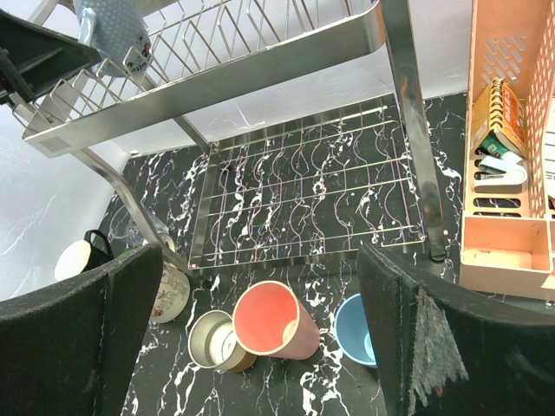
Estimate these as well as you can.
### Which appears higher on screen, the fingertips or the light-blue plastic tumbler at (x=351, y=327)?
The fingertips

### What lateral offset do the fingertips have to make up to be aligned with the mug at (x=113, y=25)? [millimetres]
Left: 154 millimetres

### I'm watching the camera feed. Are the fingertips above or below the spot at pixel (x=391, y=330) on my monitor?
Above

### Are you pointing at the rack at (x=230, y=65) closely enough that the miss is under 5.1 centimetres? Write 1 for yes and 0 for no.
1

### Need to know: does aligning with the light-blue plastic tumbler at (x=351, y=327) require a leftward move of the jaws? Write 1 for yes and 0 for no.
0

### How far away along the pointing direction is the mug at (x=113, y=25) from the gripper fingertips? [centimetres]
28.3 centimetres

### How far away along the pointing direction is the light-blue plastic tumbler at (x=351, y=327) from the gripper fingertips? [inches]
2.7 inches

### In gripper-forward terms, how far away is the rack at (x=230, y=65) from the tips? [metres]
0.162 metres

